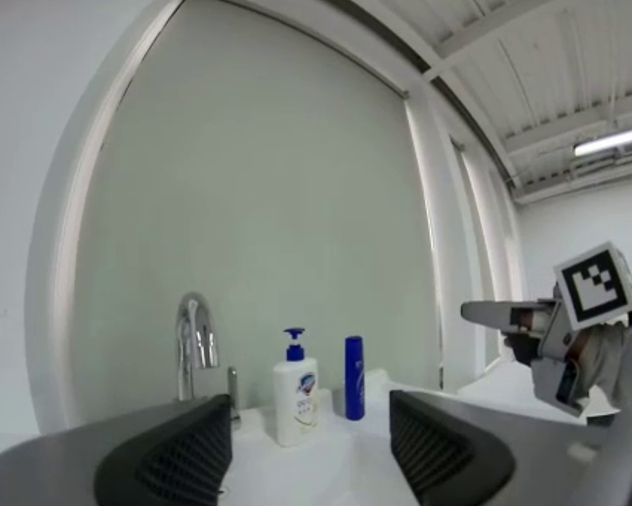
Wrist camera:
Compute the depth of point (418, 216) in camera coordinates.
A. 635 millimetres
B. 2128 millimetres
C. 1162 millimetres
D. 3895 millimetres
C
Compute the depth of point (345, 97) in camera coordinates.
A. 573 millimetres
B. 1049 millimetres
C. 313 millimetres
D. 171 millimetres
B
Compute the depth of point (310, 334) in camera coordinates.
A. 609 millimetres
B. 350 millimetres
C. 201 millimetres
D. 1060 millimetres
A
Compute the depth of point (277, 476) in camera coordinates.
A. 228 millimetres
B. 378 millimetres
A
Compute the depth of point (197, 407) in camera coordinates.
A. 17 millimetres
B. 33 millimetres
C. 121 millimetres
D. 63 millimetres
D
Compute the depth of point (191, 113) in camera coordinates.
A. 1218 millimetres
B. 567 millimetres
B
